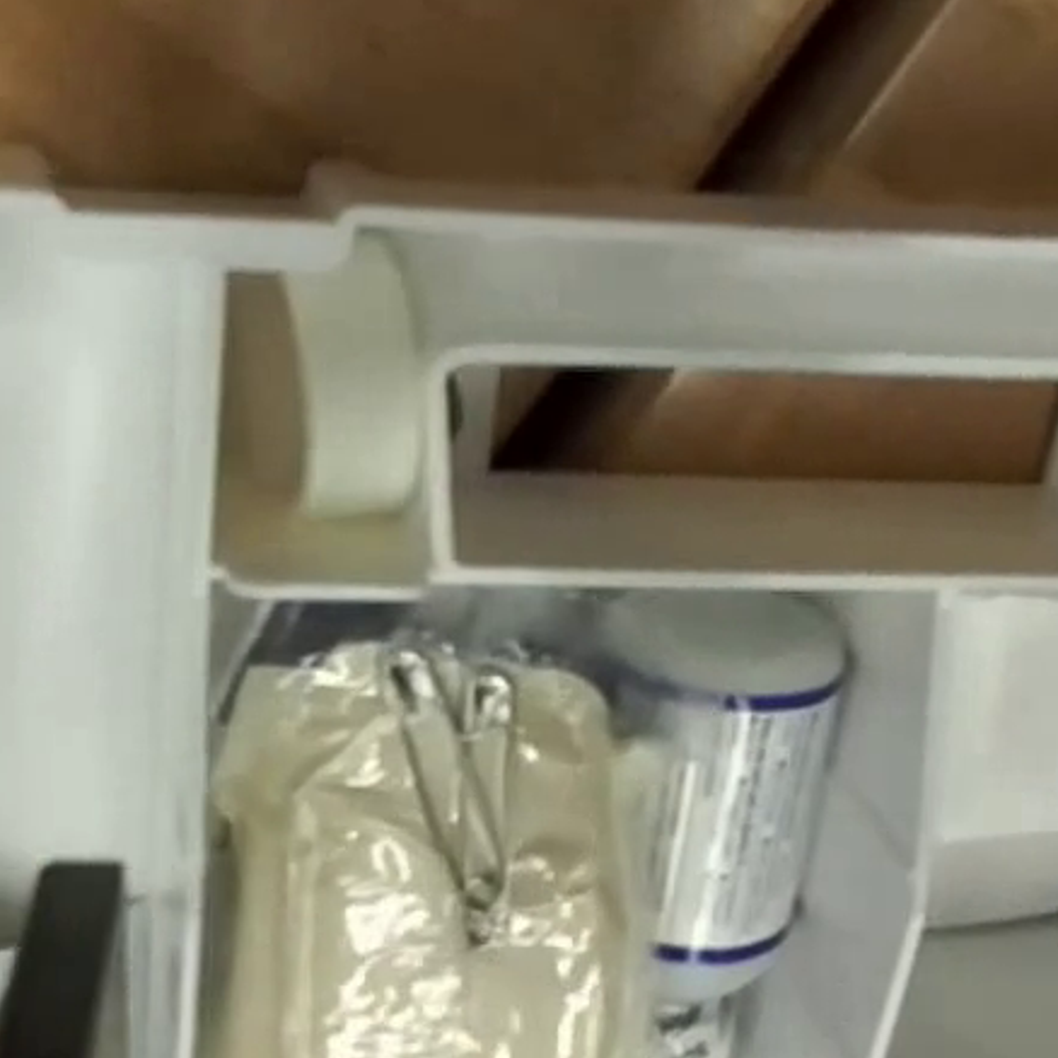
Query: which of the white plastic case and the thick off-white roll does the camera see from farther away
Result: Probably the white plastic case.
Query: Okay, and how long is the thick off-white roll? Measure in cm.
Result: About 3 centimetres.
Query: From the camera, how far is the small blue-banded white bottle? Measure in cm.
Result: Maybe 23 centimetres.
